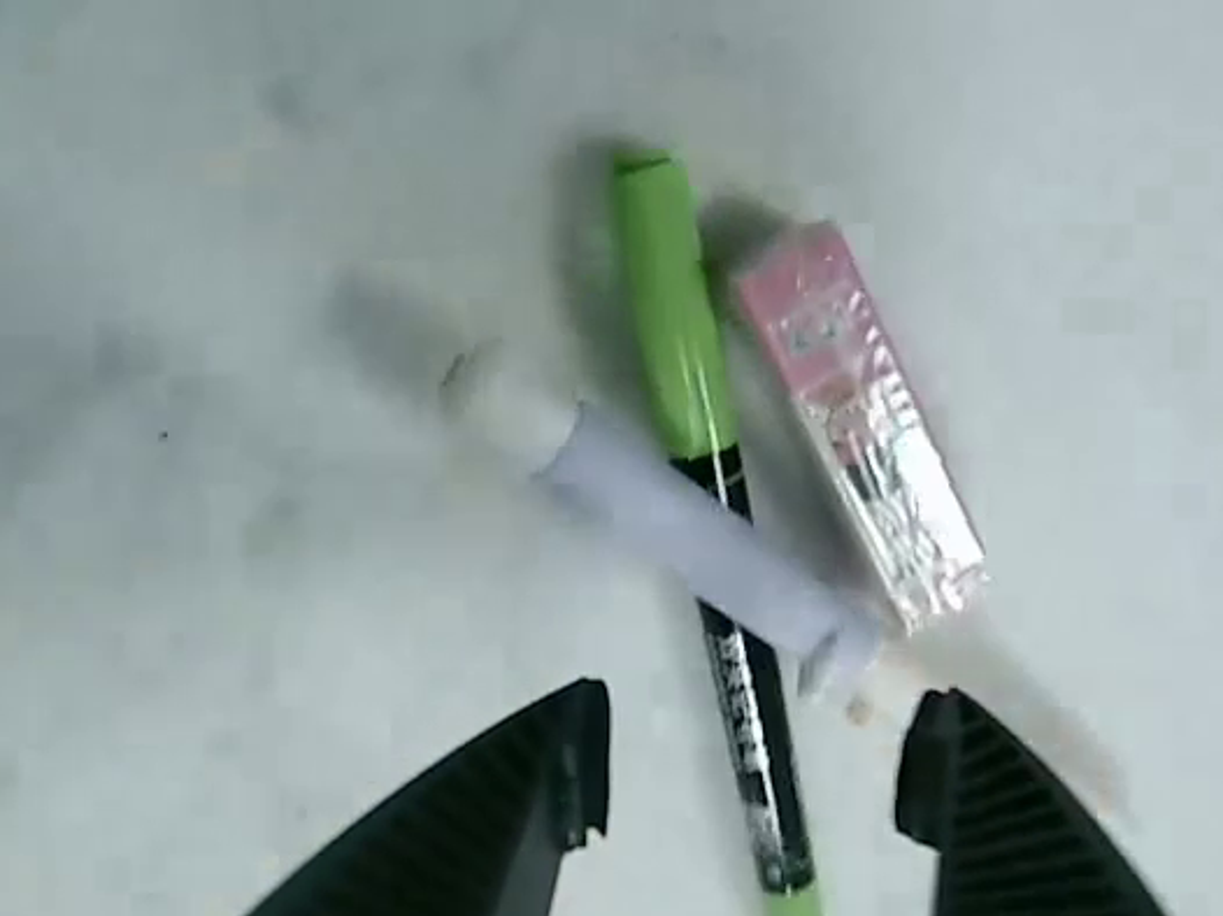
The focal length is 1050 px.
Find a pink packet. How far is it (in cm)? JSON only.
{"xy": [803, 296], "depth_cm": 15.0}
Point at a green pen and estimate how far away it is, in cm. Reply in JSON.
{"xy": [659, 245], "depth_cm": 14.5}
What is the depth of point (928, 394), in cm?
16.6
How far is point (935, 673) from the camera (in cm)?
18.2
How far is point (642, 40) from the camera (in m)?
0.144
